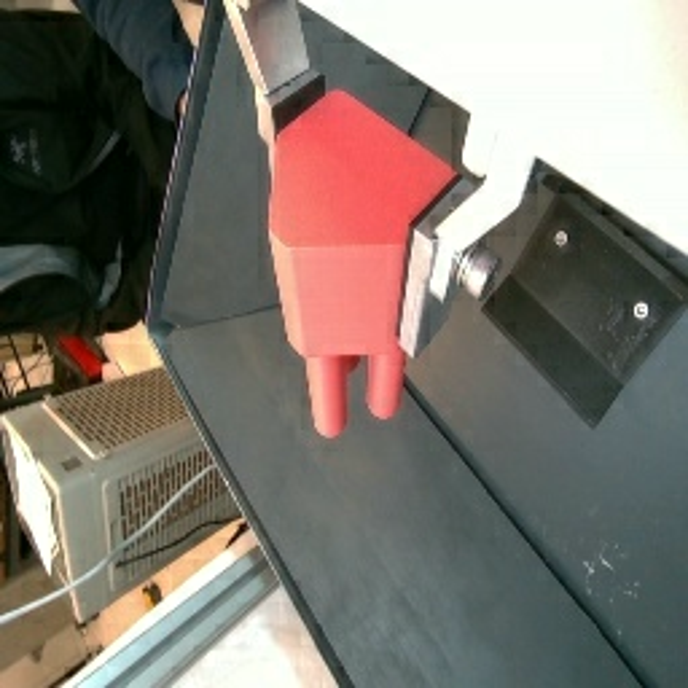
farther object (point (x=116, y=114) | point (x=576, y=318)): point (x=116, y=114)
3D distance between point (x=90, y=374) and point (x=76, y=487): 214.4 cm
closer to camera (point (x=184, y=291) vs point (x=323, y=503)): point (x=323, y=503)
point (x=326, y=331) or point (x=90, y=374) in front: point (x=326, y=331)
distance camera to point (x=76, y=487): 105.8 cm
